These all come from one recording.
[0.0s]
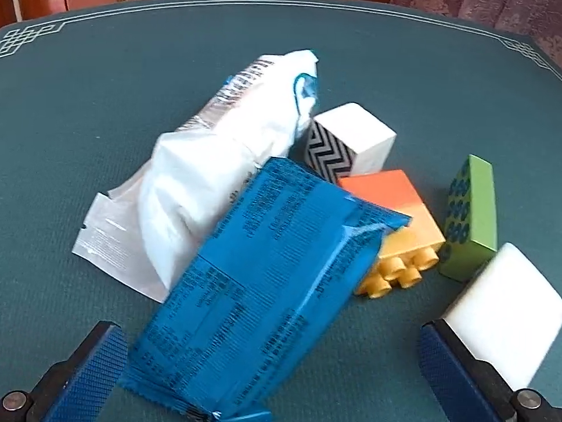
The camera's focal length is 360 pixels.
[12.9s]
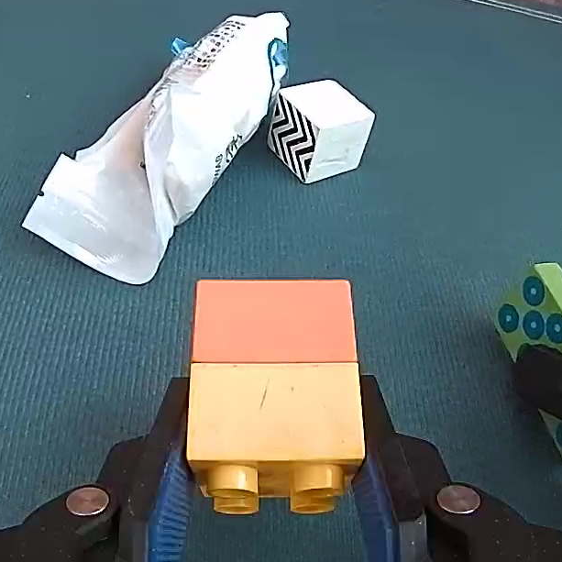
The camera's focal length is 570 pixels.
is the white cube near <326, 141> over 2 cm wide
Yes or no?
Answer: yes
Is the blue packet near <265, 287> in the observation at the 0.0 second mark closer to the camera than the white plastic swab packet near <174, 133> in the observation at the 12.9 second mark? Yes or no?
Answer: yes
